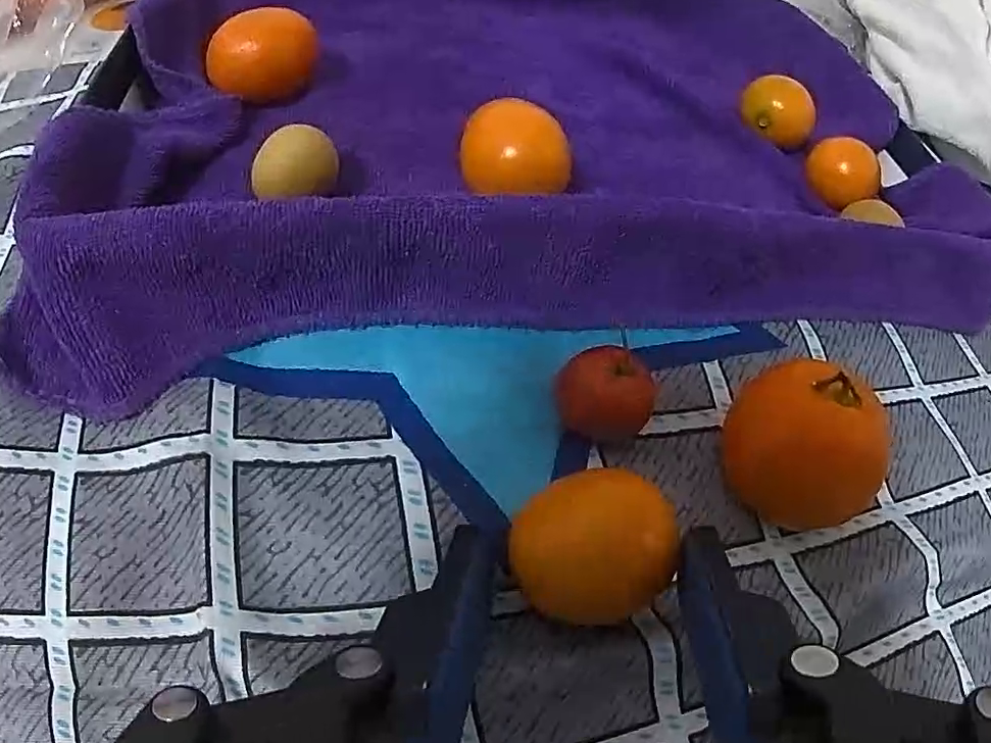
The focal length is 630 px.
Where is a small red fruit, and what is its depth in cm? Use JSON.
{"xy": [605, 393], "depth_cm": 14.1}
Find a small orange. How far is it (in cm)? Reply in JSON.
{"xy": [595, 546], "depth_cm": 10.9}
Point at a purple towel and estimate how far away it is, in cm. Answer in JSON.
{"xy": [493, 268], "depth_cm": 14.4}
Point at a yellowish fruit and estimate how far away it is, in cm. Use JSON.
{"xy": [294, 163], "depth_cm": 14.6}
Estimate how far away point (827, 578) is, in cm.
14.5
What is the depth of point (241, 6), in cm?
20.7
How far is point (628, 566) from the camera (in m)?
0.109
